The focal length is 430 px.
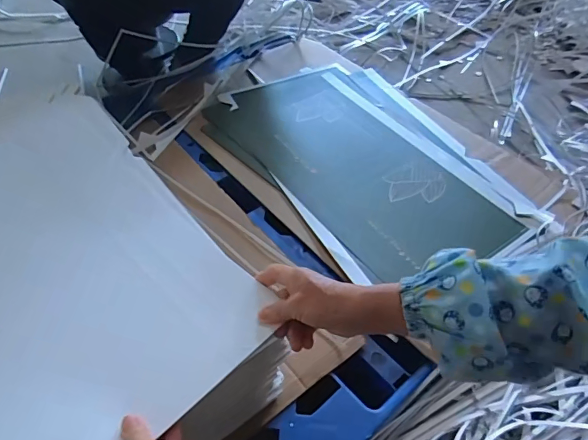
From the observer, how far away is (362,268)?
76.8 centimetres

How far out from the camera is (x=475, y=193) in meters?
0.919

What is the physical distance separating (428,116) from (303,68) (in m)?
0.386

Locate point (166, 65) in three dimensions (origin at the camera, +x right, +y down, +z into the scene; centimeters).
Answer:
(-39.7, -48.2, 133.7)

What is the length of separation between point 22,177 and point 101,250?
20.6cm

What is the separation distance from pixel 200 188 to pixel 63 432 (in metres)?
0.575

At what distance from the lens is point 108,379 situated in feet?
1.416

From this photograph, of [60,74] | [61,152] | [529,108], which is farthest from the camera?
[60,74]

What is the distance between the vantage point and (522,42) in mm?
1723

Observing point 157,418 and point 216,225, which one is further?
point 216,225

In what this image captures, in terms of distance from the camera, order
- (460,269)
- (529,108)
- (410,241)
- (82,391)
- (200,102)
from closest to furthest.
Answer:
(460,269)
(82,391)
(410,241)
(200,102)
(529,108)

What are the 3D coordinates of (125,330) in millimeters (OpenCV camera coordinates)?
(-186, 122, 474)

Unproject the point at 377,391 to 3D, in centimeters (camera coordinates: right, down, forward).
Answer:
(12.9, 26.6, 66.4)

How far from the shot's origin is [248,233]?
2.743ft

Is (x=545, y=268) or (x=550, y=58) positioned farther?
(x=550, y=58)

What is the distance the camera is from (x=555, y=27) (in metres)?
1.697

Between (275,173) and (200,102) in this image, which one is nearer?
(275,173)

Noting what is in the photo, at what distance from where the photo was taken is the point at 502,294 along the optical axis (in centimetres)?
36.4

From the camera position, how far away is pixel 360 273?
76.1 centimetres

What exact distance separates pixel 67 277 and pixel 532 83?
1.612 meters

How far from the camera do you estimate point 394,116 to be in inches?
43.01

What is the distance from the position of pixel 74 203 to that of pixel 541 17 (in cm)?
193.8

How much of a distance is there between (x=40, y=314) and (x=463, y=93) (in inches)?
55.65
